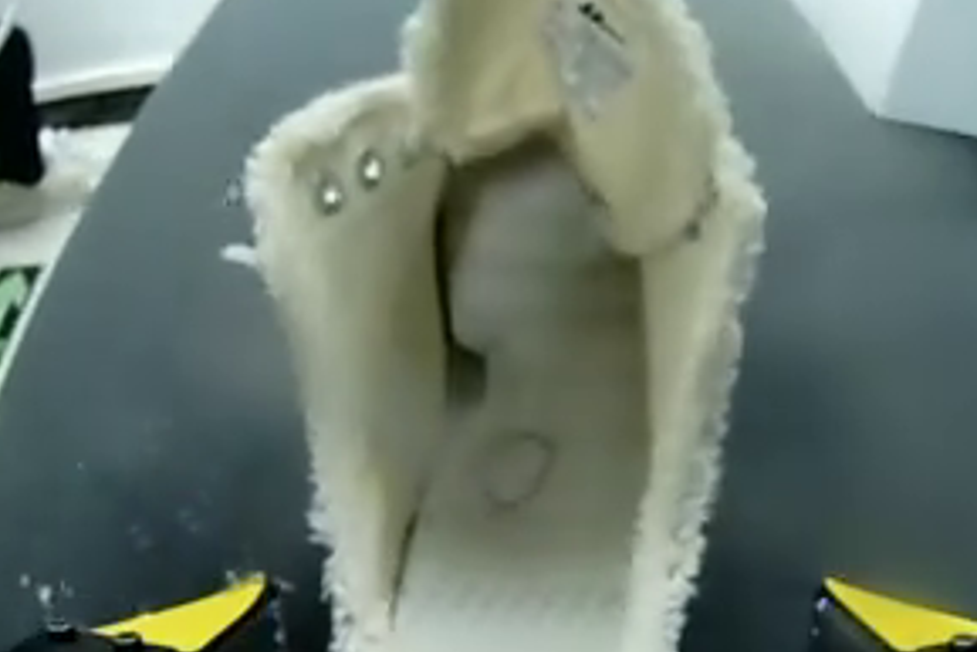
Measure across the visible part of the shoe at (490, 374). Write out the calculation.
Actual size ≈ 8.4 cm
Opposite edges: (302, 411), (737, 327)
Size in pixels = √((737 - 302)² + (411 - 327)²) = 443 px
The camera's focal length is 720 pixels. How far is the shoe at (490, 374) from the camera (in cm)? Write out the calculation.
Distance from the camera = focal length × actual size / size in pixels = 720 × 8.4 / 443 = 13.7 cm
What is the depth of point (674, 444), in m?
0.130
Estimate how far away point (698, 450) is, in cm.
13.0
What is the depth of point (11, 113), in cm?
112.7
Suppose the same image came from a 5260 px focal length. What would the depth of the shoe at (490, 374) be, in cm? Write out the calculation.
Distance from the camera = focal length × actual size / size in pixels = 5260 × 8.4 / 443 = 99.7 cm
